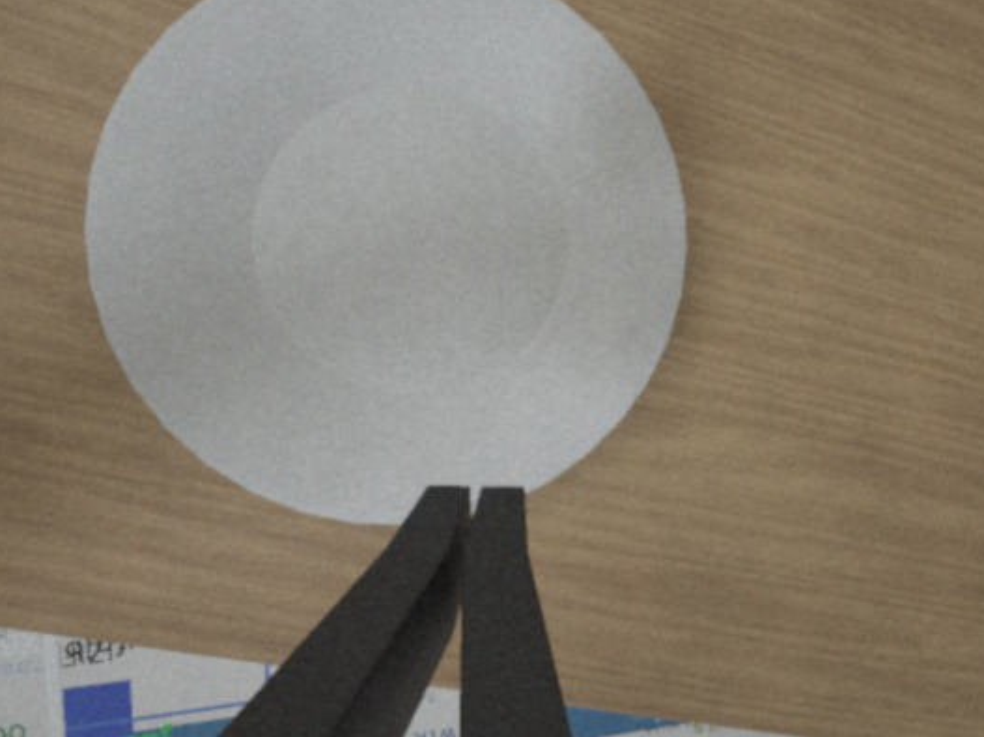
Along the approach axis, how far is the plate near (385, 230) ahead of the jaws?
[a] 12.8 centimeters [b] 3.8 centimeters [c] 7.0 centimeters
a
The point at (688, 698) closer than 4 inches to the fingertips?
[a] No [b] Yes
a
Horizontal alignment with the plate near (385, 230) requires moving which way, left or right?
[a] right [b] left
b
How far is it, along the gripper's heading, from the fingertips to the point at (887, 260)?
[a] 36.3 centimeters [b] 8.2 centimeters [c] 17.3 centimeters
c
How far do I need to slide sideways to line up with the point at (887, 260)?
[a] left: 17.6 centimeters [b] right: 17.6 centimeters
b
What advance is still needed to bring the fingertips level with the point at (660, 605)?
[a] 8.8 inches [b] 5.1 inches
b
